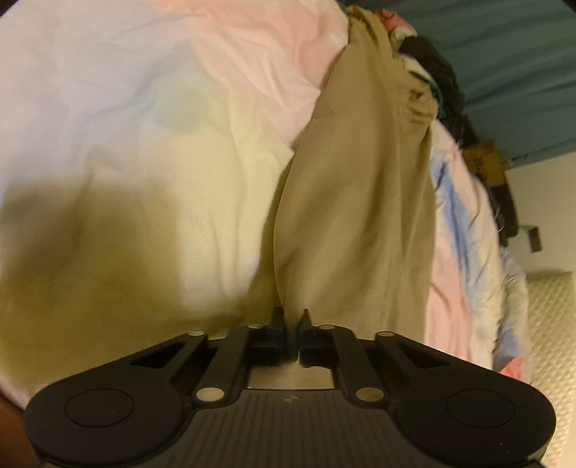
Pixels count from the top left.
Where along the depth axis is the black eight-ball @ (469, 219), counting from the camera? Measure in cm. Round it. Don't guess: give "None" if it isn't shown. None
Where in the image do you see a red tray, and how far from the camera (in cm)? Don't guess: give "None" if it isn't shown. None
Point to the long tan garment, then give the depth in cm. Don't guess: give "None" if it isn't shown. (362, 185), 22 cm
Check whether the camera can see a pastel bedspread. Write 1 for yes and 0 for no. 1
The spot at (333, 117) to the spot at (281, 154), how far? Measure in cm. Round it. Approximately 7 cm.
Range to the spot at (348, 354)? Measure in cm. Round it. That's 8 cm.
